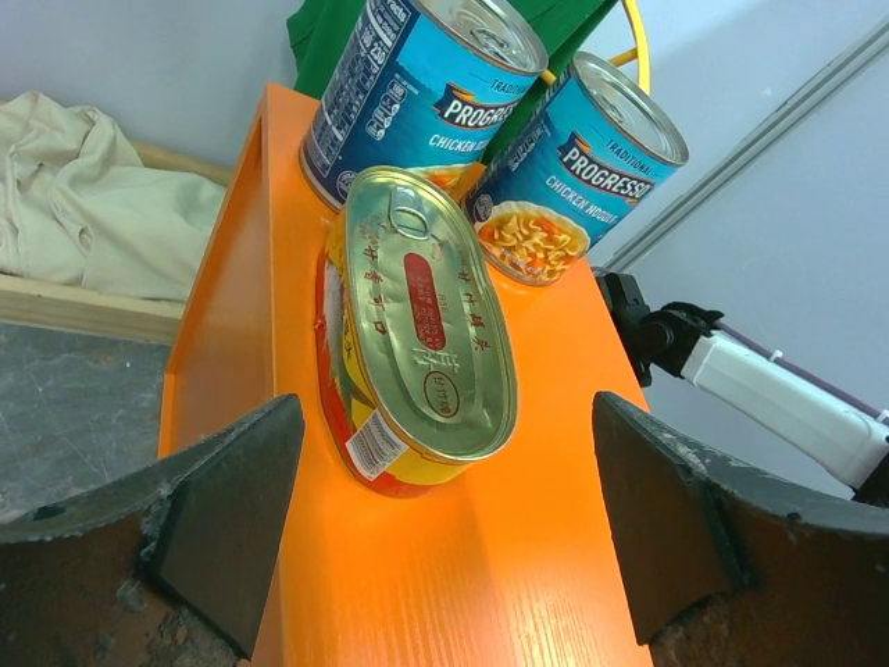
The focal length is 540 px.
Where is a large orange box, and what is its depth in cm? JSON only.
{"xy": [489, 570], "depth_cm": 21.4}
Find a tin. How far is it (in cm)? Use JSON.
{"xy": [434, 72], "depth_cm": 22.0}
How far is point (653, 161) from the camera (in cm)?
27.1
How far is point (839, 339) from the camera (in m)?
0.777
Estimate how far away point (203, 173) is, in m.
0.655
